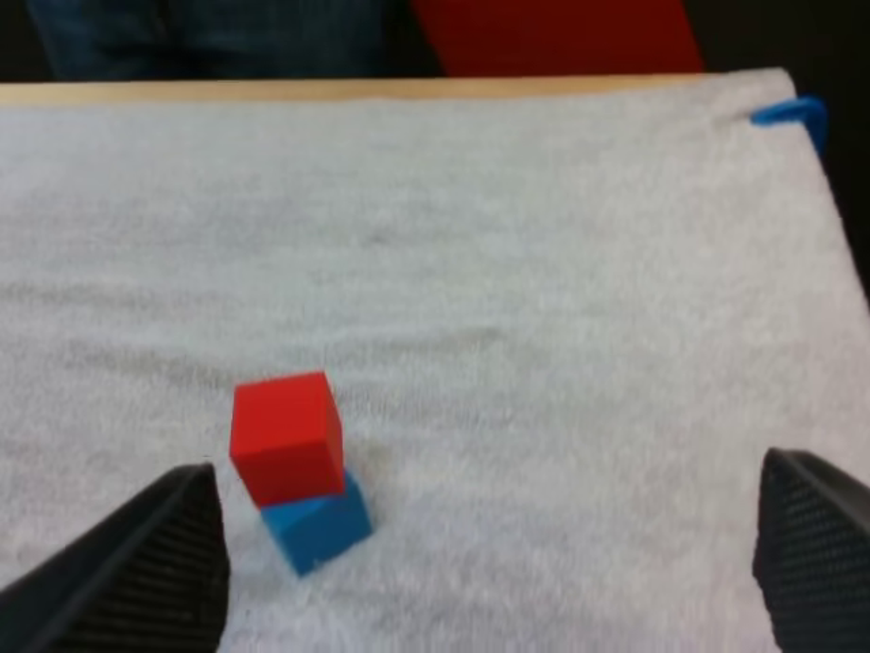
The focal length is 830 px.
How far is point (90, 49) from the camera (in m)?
0.78
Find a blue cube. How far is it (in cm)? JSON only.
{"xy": [313, 529], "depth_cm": 34.9}
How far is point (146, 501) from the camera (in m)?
0.09
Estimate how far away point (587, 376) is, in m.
0.43
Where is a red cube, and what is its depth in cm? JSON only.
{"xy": [286, 441], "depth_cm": 32.3}
